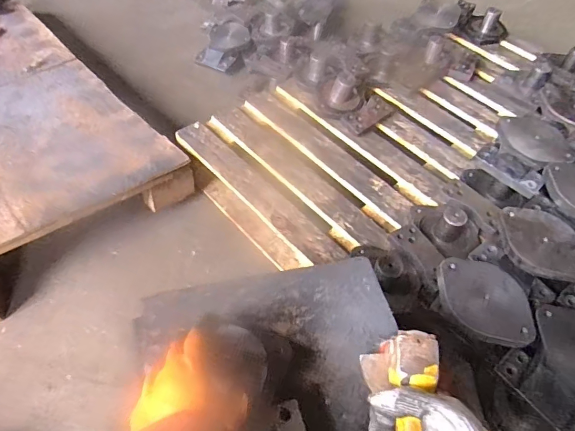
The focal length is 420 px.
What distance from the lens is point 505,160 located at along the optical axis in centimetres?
91.4

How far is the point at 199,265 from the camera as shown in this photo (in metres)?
1.003

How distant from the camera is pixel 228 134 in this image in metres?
1.060

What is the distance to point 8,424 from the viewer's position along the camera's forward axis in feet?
2.539

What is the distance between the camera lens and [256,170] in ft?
3.282

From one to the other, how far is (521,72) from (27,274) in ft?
4.727

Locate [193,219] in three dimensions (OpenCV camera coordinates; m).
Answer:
(-0.236, 0.010, 1.053)

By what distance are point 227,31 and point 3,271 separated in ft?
3.424

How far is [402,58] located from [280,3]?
1.462 ft

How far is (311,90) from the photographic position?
115.6 centimetres

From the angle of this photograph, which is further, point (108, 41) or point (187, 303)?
point (108, 41)

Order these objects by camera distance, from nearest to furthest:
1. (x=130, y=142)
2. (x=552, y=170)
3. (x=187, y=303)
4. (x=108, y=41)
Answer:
(x=187, y=303)
(x=552, y=170)
(x=130, y=142)
(x=108, y=41)

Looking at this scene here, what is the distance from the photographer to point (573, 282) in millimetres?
759

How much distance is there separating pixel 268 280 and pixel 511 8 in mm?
2092

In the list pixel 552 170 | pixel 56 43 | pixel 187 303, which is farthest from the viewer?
pixel 56 43

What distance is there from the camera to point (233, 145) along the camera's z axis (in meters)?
1.044

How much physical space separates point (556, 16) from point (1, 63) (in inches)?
90.42

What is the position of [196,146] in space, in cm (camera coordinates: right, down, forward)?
(-22.4, -17.0, 103.1)

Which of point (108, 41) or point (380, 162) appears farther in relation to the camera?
point (108, 41)

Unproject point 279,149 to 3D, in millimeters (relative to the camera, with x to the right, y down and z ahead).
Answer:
(-20, -167, 1052)

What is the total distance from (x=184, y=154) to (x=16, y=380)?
57.8cm

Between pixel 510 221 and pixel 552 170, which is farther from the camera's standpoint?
pixel 552 170

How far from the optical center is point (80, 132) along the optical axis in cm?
104.1
